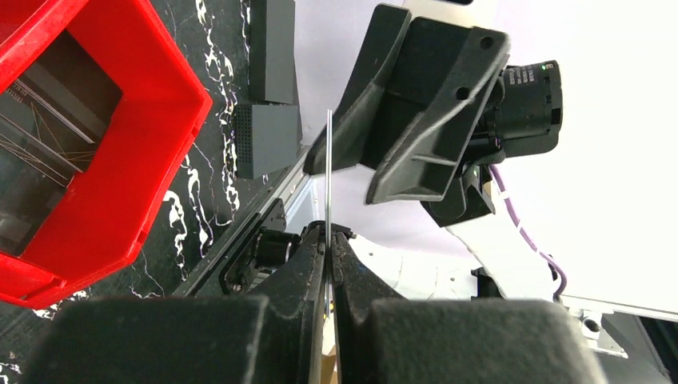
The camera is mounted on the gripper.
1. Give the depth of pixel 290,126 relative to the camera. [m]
0.580
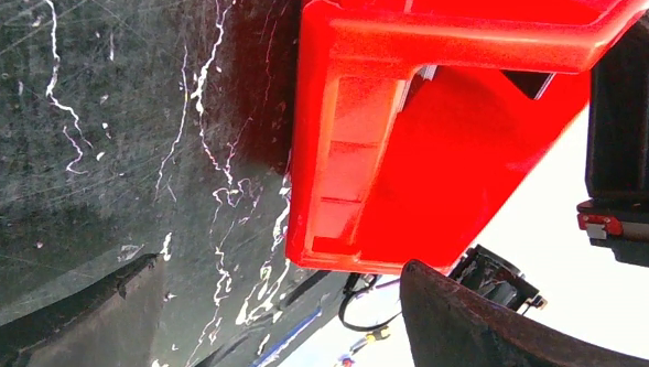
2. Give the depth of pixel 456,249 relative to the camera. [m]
0.208
